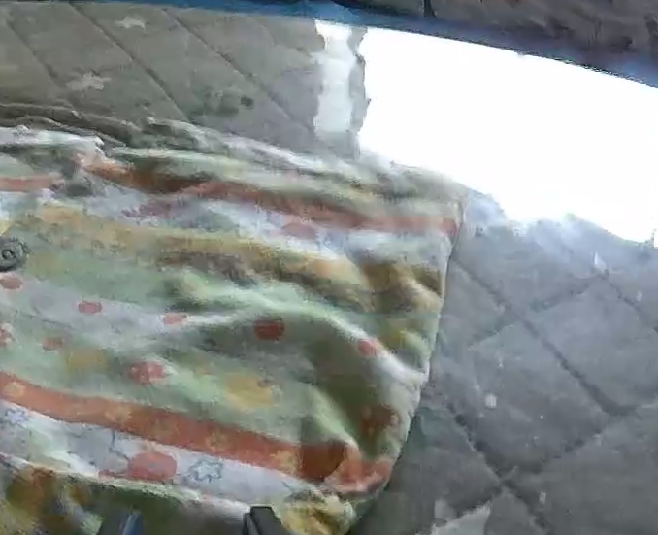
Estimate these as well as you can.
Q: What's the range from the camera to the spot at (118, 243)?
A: 28.3 cm.
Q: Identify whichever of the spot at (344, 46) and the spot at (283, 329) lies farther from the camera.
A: The spot at (344, 46).
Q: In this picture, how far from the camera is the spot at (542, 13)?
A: 161.6 cm.
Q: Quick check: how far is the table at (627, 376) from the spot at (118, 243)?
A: 20.4 cm.
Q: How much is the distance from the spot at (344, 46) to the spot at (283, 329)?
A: 29.8 cm.
